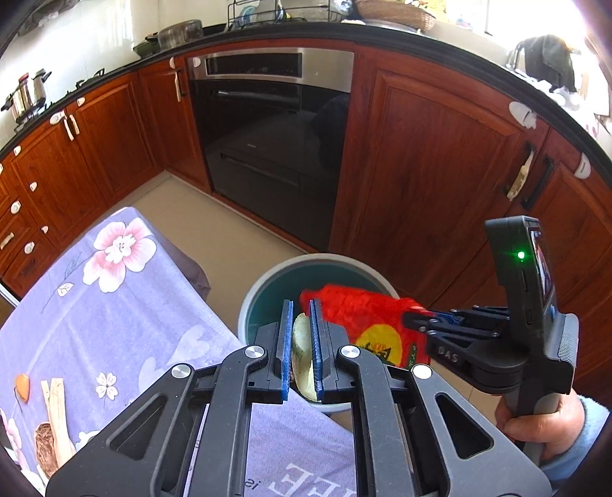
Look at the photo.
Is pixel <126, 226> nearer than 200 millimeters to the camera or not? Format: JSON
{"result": false}
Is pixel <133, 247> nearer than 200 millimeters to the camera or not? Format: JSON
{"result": false}
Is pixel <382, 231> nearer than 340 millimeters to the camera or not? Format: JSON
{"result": false}
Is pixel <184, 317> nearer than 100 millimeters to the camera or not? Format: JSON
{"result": false}
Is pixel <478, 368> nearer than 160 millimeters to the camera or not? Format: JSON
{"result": true}
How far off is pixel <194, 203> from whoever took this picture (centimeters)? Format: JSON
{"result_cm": 109.3}
